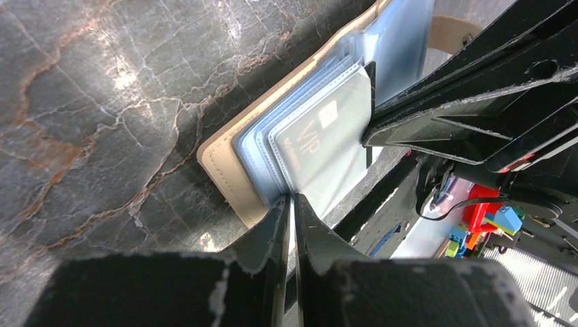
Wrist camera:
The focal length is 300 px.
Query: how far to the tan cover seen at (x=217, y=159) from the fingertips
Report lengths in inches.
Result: 2 inches
